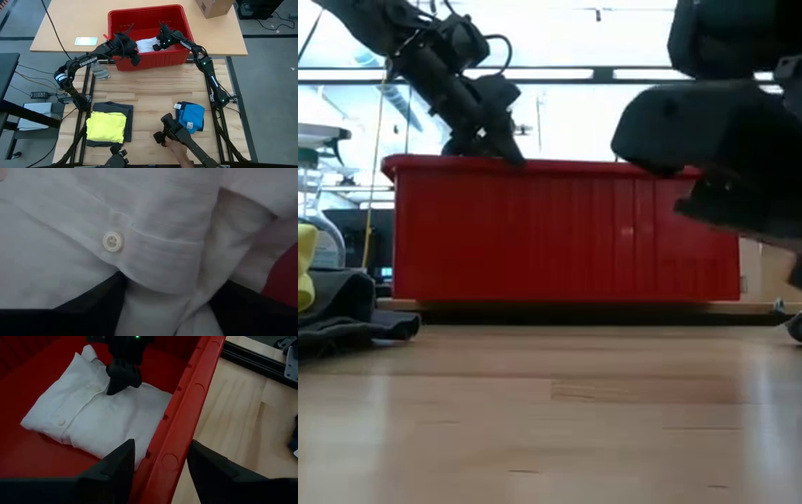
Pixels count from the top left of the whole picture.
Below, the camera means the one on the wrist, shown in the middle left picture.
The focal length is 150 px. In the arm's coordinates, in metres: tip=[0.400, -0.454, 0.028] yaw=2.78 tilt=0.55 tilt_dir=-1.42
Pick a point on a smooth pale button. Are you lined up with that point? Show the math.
Smooth pale button: at (112, 241)
Where the gripper would land: (164, 278)
Gap right in the picture ≈ -0.028 m
Gap up in the picture ≈ 0.024 m
Picture right, in the arm's axes = (cos(yaw), sin(yaw)) = (cos(2.78), sin(2.78)) = (-0.935, 0.354)
Picture up, in the arm's axes = (-sin(yaw), cos(yaw)) = (-0.354, -0.935)
Move = gap right * picture right + gap up * picture up = -0.028 * (-0.935, 0.354) + 0.024 * (-0.354, -0.935) = (0.018, -0.032) m
New position = tip + move = (0.400, -0.454) + (0.018, -0.032) = (0.418, -0.486) m
Distance to move = sqrt(0.018^2 + (-0.032)^2) = 0.037 m
Lined up (within 0.02 m)? 0.037 >= 0.02, so no
